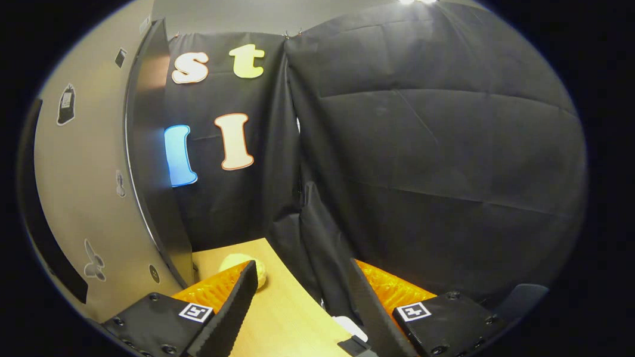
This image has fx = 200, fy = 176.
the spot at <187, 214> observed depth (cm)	75
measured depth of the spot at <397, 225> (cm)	58
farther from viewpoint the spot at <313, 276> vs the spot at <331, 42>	spot at <313, 276>
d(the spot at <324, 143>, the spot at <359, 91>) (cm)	28
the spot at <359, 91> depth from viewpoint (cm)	58
